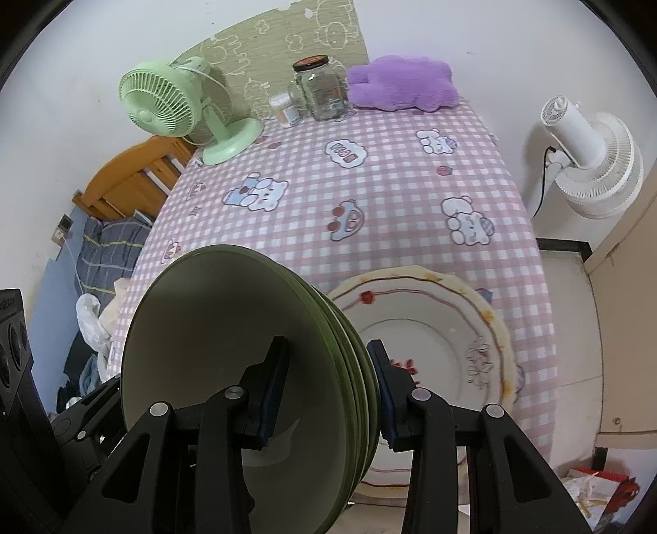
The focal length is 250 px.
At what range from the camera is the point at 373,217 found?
31.6cm

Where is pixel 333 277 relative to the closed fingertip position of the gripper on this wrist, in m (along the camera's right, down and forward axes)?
(0.007, -0.042, 0.166)

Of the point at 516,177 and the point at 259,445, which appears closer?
the point at 259,445

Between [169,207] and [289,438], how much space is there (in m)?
0.57

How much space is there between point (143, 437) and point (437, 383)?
0.21m

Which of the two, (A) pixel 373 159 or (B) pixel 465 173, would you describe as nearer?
(B) pixel 465 173

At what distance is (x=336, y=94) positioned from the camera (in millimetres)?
405

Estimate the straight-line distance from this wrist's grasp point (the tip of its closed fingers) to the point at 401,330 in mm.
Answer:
112

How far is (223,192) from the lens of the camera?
44.1 centimetres

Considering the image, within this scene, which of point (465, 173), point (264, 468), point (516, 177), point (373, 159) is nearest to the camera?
point (264, 468)

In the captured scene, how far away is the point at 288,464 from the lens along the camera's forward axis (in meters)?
0.11

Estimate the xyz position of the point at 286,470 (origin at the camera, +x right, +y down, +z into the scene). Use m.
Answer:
(-0.020, 0.098, 0.104)

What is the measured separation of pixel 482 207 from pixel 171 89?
0.54m

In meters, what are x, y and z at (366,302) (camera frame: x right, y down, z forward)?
(0.035, 0.018, 0.220)

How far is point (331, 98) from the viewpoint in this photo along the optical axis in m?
0.41

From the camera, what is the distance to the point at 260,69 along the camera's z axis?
1.400 feet

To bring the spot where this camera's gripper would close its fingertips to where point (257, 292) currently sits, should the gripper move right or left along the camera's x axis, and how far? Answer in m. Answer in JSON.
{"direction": "left", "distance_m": 0.032}

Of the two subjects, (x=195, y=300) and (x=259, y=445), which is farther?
(x=195, y=300)

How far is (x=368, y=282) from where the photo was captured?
0.22m

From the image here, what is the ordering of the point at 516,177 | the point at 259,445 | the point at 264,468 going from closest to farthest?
1. the point at 259,445
2. the point at 264,468
3. the point at 516,177

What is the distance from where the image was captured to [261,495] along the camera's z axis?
0.302ft

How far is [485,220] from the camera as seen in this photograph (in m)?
0.27

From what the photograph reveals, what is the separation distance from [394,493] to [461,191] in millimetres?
355

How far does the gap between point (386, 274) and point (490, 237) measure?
0.15 metres

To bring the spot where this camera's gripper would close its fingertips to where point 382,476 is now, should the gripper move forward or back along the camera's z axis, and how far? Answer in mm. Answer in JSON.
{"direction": "forward", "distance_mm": 23}

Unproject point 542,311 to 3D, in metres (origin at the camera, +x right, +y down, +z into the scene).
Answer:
(0.240, 0.034, 0.203)

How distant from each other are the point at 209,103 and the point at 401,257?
0.53 meters
